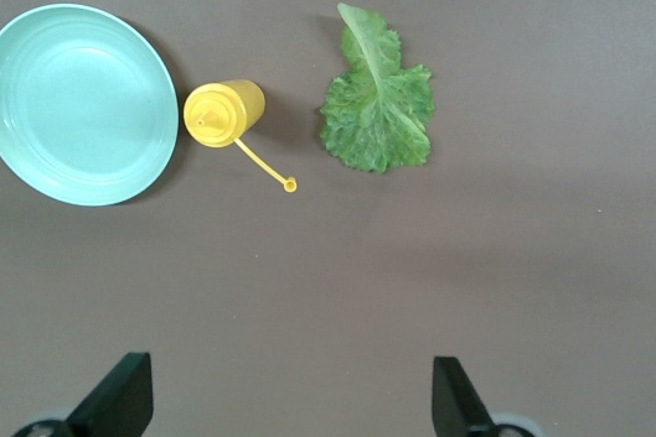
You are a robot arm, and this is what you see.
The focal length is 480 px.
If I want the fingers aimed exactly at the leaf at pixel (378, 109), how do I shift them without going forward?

right 2.5 inches / up 4.1 inches

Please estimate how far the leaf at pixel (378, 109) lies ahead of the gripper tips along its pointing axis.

12.8 inches

